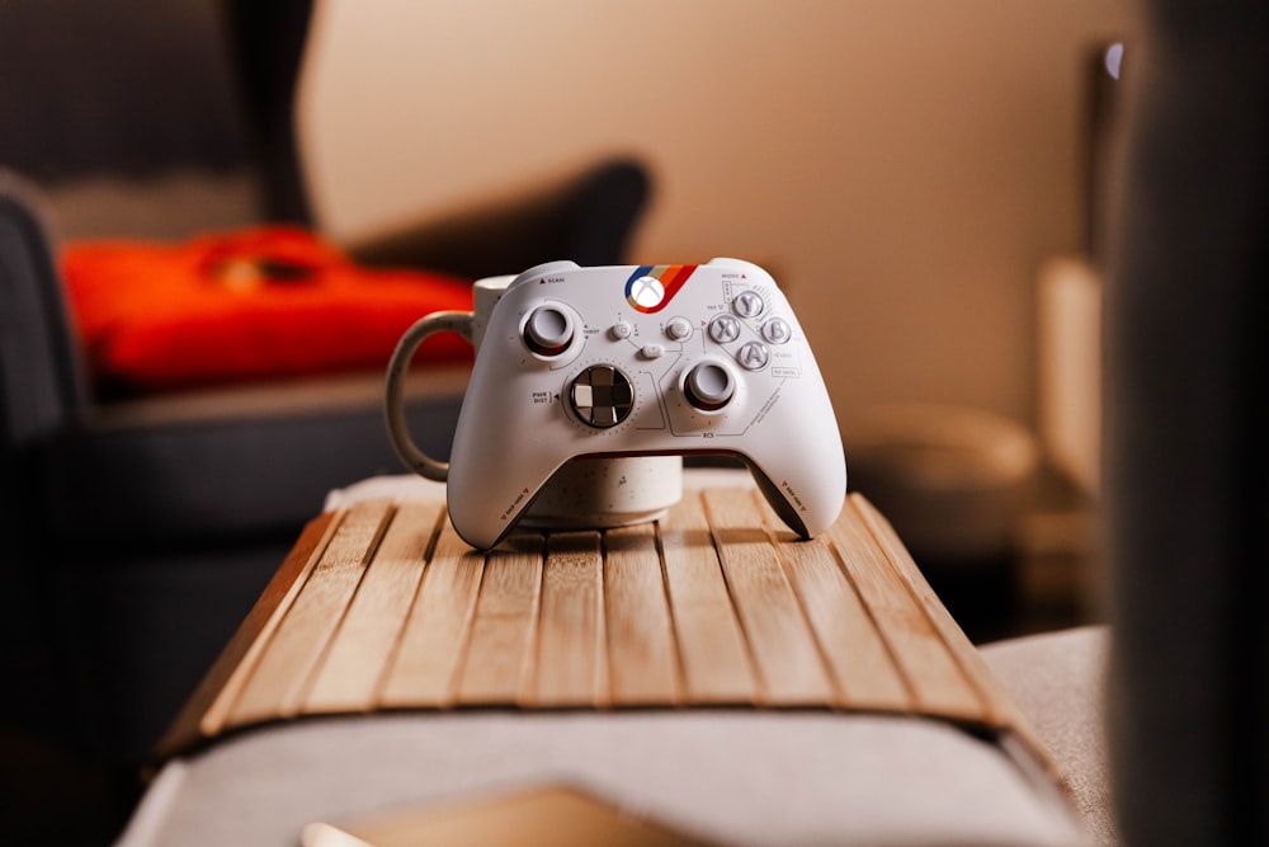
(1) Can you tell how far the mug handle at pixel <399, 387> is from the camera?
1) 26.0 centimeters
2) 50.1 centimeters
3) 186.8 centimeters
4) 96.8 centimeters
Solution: 4) 96.8 centimeters
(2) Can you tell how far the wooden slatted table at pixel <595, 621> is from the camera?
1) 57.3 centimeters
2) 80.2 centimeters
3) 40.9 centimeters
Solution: 2) 80.2 centimeters
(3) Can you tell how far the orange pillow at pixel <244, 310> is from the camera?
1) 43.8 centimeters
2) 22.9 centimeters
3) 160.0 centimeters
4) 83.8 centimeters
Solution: 3) 160.0 centimeters
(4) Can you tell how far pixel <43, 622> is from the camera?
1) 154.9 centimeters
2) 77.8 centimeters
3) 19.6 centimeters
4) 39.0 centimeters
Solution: 1) 154.9 centimeters
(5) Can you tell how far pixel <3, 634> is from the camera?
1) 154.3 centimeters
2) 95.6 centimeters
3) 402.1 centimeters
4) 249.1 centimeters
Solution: 1) 154.3 centimeters
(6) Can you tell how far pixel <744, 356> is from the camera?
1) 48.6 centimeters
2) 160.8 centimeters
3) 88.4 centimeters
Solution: 3) 88.4 centimeters
